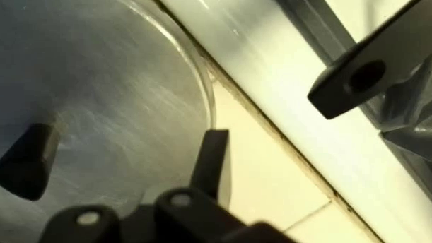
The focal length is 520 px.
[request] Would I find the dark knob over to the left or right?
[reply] Left
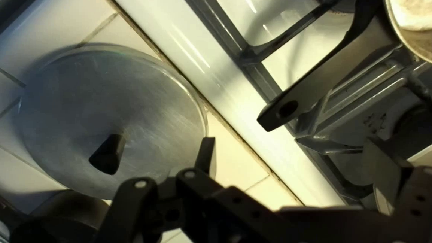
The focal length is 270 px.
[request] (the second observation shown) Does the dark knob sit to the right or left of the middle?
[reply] Left
